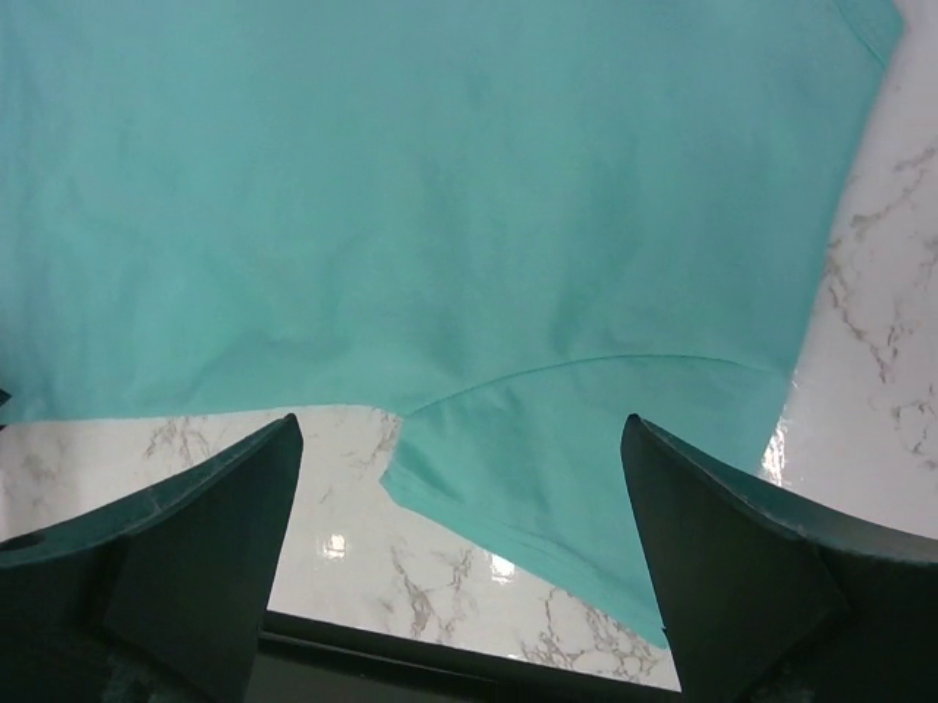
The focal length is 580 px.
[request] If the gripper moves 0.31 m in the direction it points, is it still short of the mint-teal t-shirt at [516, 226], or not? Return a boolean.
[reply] False
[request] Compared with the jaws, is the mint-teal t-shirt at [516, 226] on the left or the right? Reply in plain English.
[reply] Relative to the gripper, the mint-teal t-shirt at [516, 226] is on the right.
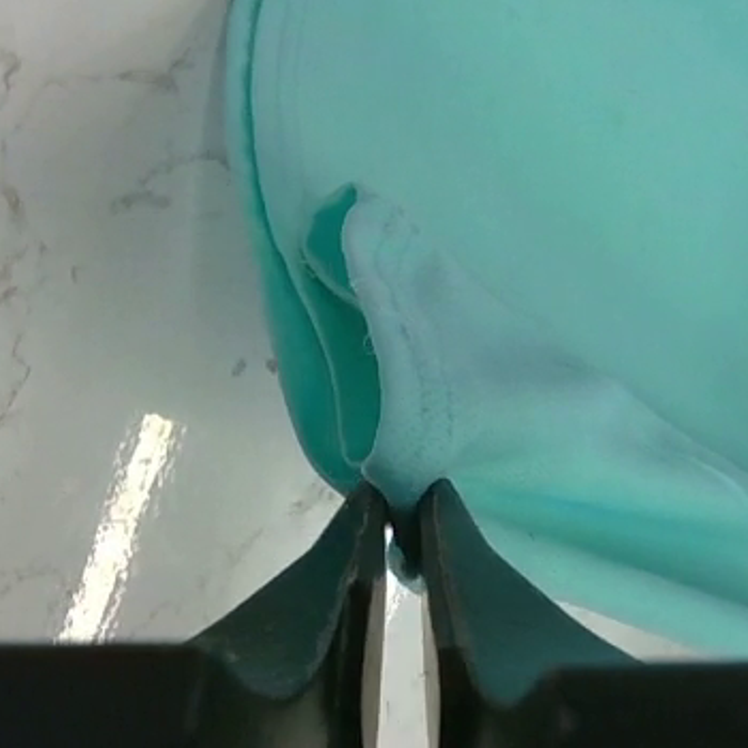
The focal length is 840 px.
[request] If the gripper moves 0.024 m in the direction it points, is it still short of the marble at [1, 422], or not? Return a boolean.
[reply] True
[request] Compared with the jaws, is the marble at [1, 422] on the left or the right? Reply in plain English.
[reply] Relative to the gripper, the marble at [1, 422] is on the left.
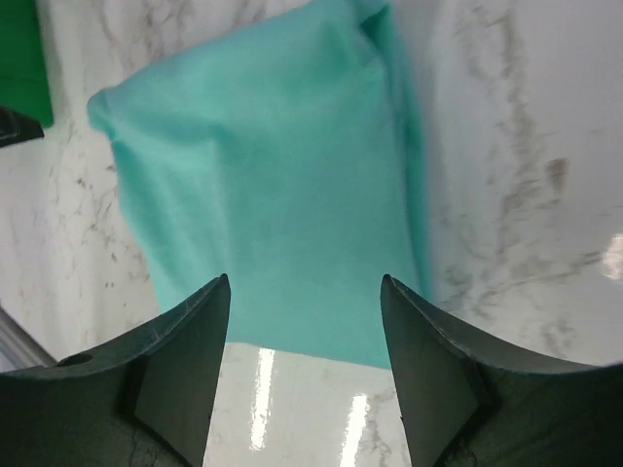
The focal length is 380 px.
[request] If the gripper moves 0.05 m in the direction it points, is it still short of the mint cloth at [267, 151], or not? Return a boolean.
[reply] True
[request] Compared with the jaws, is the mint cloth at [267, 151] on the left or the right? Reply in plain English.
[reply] Relative to the gripper, the mint cloth at [267, 151] is on the left.
